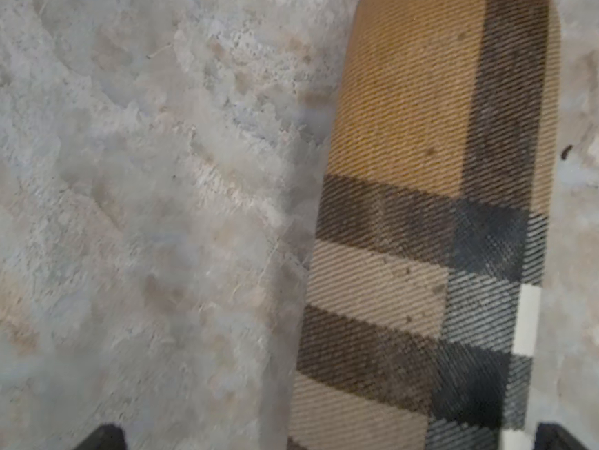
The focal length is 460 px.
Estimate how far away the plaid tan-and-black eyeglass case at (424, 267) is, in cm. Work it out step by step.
True size ≈ 5.9 cm
Opposite edges: (312, 256), (543, 279)
Size in the image = √((543 - 312)² + (279 - 256)²) = 232 px
Distance = focal length × true size / size in the image = 460 × 5.9 / 232 = 11.7 cm
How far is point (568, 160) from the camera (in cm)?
14.8
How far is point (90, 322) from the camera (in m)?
0.175
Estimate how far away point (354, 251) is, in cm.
12.0
